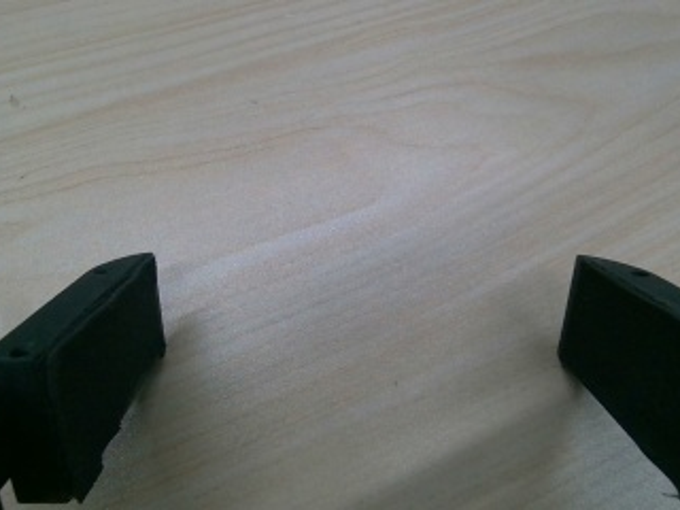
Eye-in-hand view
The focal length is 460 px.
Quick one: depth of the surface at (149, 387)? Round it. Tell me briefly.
Estimated at 10 cm.
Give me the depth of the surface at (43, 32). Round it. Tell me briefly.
Roughly 15 cm.
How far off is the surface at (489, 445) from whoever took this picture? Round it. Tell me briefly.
Depth: 10 cm.
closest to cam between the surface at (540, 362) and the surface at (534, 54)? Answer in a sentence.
The surface at (540, 362) is in front.
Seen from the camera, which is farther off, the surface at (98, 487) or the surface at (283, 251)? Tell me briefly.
The surface at (283, 251).
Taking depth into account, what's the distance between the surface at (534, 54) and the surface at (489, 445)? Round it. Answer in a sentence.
It's about 12 cm.
